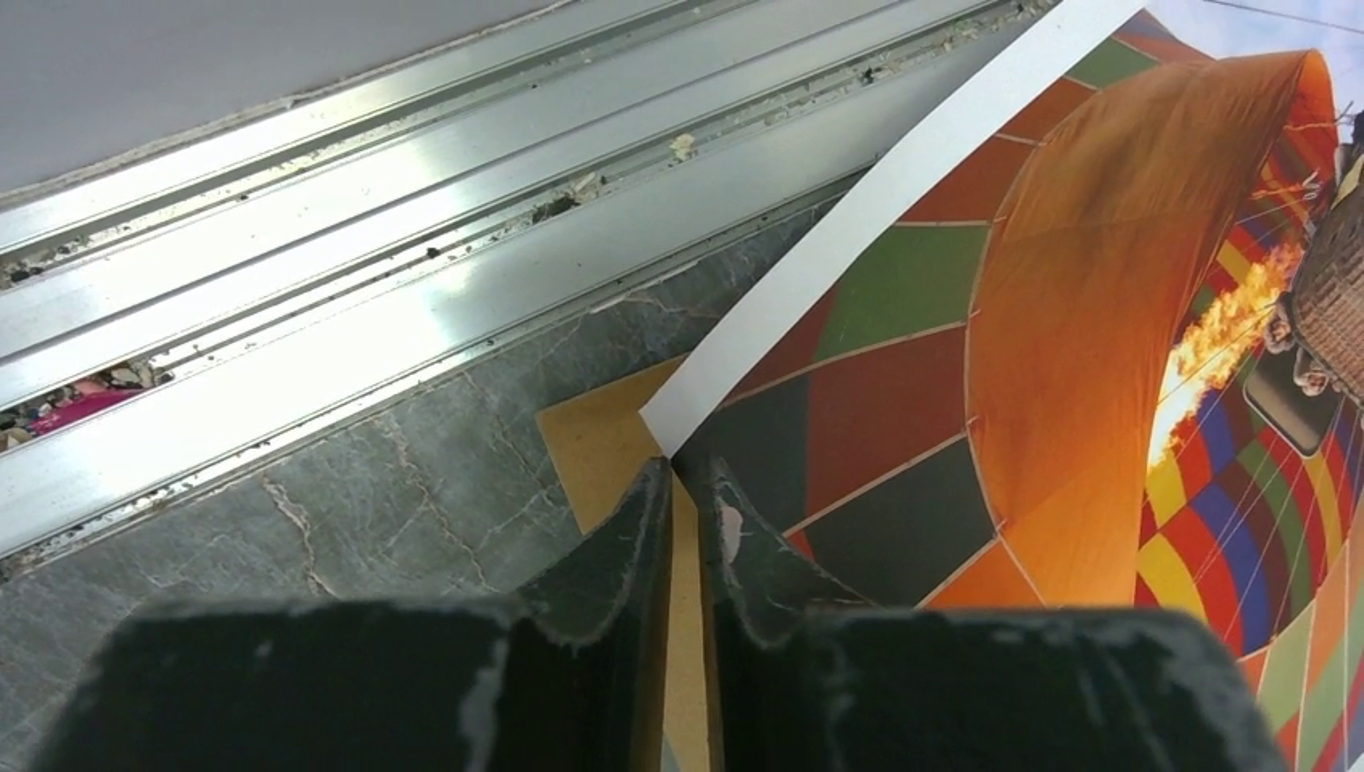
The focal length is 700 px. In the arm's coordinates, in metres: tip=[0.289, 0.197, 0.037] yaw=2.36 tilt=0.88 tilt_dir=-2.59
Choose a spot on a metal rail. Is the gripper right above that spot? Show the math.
Metal rail: at (402, 272)
Where the gripper would land: (664, 463)
Error right in the image ≈ -0.061 m
Error up in the image ≈ 0.047 m
Image right, in the arm's axes = (cos(yaw), sin(yaw)) = (cos(2.36), sin(2.36)) = (-0.710, 0.704)
Image up, in the arm's axes = (-sin(yaw), cos(yaw)) = (-0.704, -0.710)
Move = error right · image right + error up · image up = -0.061 · (-0.710, 0.704) + 0.047 · (-0.704, -0.710) = (0.010, -0.076) m
Goal = tip + move = (0.289, 0.197) + (0.010, -0.076) = (0.299, 0.121) m
Length of the move = √(0.010² + (-0.076)²) = 0.077 m
Lined up (within 0.02 m)? 0.077 ≥ 0.02, so no
